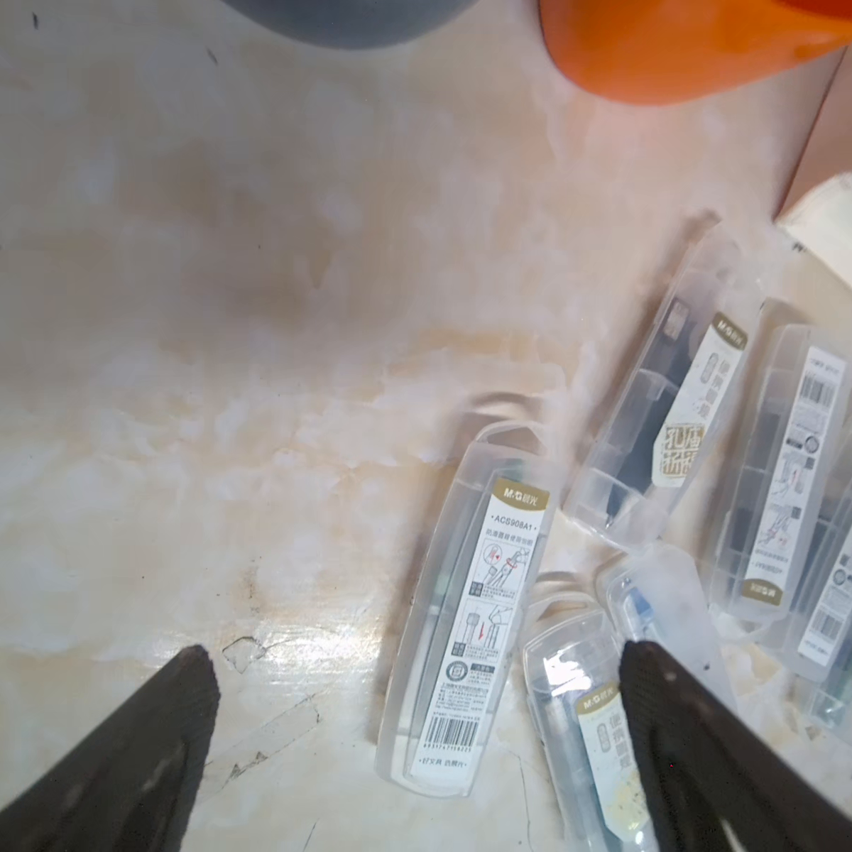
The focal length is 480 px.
The sideways correction needed to align the end effector with the orange cup at (642, 51) is 76 mm right.
The forward offset of the orange cup at (642, 51) from the gripper's fingertips along the tool axis is 129 mm.
